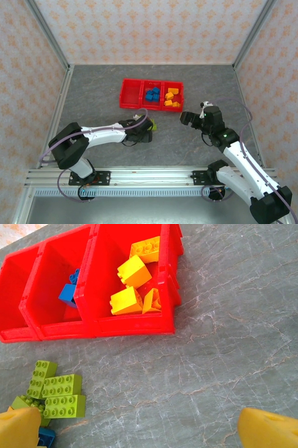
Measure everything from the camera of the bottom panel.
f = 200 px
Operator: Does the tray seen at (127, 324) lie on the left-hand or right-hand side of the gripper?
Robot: Left.
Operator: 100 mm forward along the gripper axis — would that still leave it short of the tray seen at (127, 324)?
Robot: Yes.
